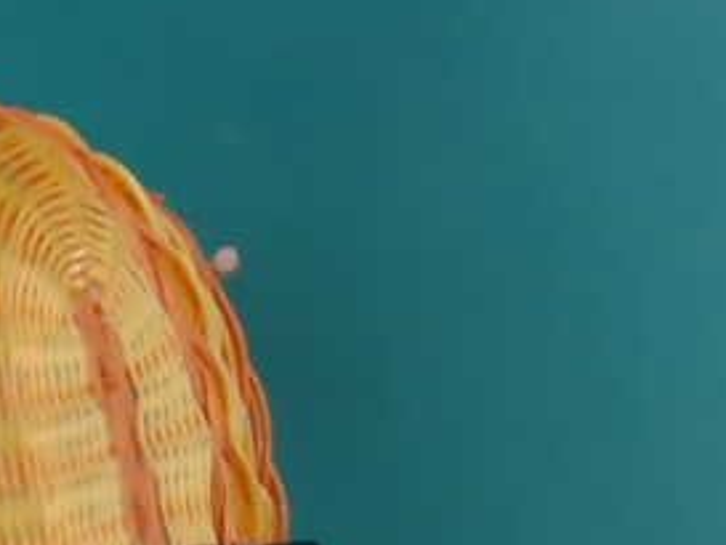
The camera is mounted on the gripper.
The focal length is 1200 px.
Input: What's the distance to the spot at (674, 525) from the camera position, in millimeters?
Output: ~594 millimeters
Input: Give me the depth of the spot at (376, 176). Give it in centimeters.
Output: ~58.2 centimeters
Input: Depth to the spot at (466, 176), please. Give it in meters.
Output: ~0.600 meters
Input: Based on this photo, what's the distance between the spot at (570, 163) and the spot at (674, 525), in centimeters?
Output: ~18.3 centimeters
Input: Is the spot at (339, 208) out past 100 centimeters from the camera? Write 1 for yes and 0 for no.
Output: 0
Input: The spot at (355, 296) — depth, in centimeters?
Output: ~56.3 centimeters
